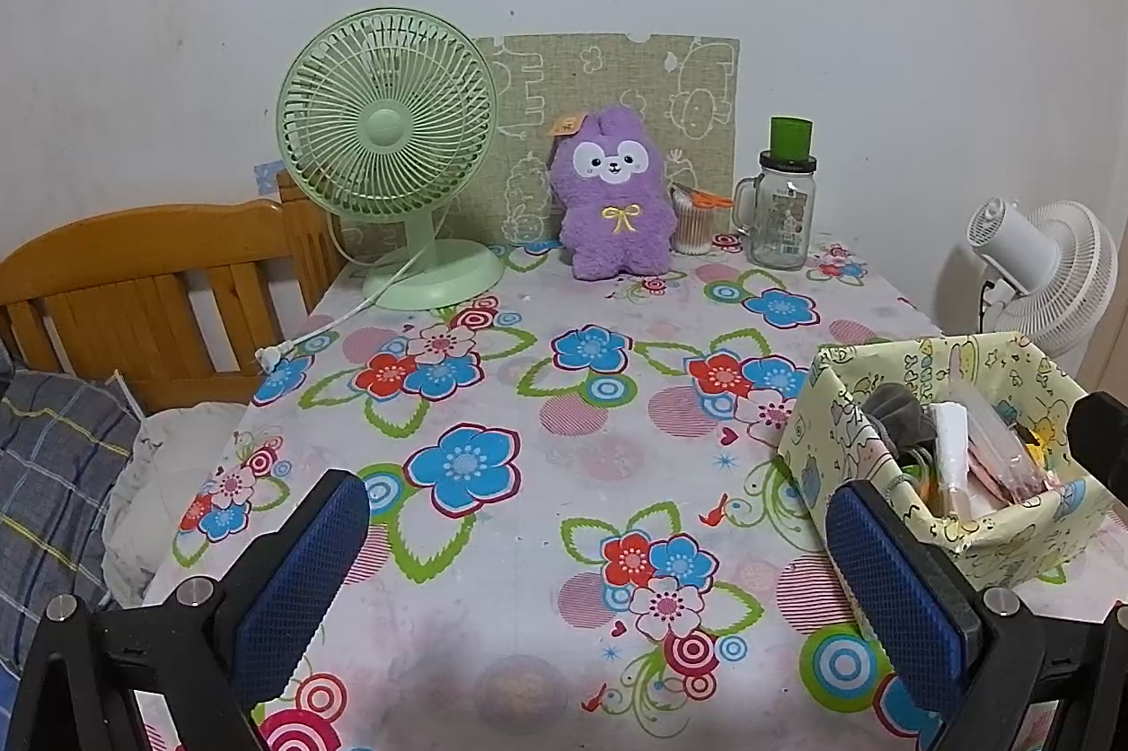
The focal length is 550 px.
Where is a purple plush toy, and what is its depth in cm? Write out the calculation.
Position in the image: (621, 222)
Edges: (563, 202), (663, 185)
Apparent span = √((663 − 563)² + (202 − 185)²) = 101 px
True span ≈ 12.3 cm
Depth = focal length × true span ÷ apparent span = 550 × 12.3 ÷ 101 = 67.0 cm
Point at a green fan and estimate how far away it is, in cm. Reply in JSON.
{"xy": [386, 105], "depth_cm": 44.6}
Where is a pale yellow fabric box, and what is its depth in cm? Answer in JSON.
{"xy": [830, 445], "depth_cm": 29.3}
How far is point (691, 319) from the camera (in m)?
0.564
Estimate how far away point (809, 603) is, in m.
0.269
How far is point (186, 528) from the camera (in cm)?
29.8
